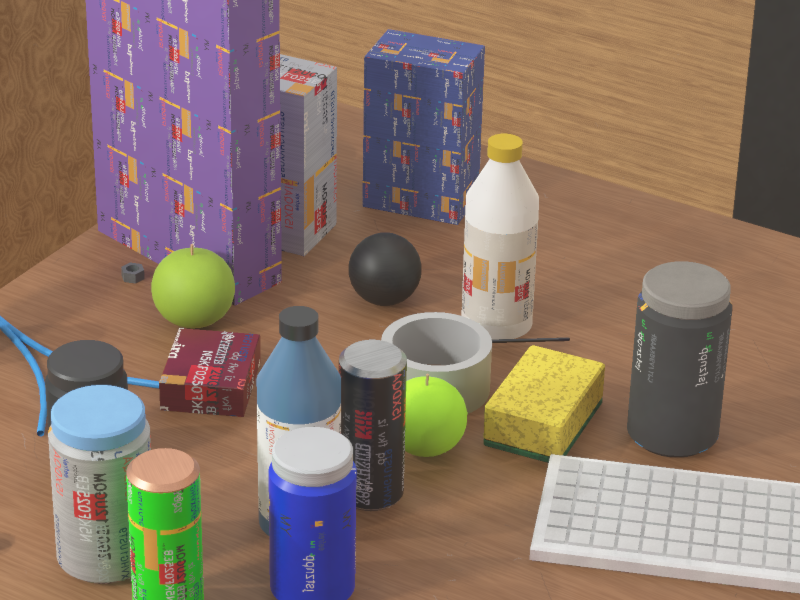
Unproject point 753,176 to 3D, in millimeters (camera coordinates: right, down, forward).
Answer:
(538, -188, 3625)

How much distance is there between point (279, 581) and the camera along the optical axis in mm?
1785

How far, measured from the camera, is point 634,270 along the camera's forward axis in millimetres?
2235

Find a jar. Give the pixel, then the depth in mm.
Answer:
(679, 359), 1918 mm

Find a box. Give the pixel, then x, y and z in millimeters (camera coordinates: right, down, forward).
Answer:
(422,125), at (21, -166, 2259)

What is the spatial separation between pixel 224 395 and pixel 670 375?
375 millimetres

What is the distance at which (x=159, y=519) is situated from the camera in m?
1.713

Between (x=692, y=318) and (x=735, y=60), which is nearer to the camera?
(x=692, y=318)

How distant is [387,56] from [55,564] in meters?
0.646

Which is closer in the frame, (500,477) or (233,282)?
(500,477)

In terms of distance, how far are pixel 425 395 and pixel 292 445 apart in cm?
21.4

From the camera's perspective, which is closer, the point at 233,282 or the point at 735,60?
the point at 233,282

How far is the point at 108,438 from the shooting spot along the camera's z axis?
1.746m

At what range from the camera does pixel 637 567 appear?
1836mm

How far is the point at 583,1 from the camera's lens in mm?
4947

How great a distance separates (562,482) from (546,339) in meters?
0.228

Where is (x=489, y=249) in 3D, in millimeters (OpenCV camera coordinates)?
(78, -44, 2078)

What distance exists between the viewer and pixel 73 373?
74.26 inches

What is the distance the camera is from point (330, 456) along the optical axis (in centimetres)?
174.0
